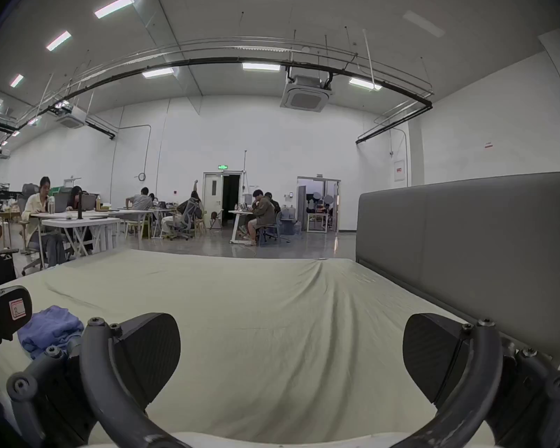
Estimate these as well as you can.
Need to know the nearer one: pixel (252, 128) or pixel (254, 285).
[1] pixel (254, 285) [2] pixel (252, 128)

[1]

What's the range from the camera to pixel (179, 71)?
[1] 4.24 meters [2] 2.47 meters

[1]

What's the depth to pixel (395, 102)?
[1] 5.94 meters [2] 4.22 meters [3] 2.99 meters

[1]

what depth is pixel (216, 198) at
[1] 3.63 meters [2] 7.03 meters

[2]

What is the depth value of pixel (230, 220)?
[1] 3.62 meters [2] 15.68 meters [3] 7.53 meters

[3]

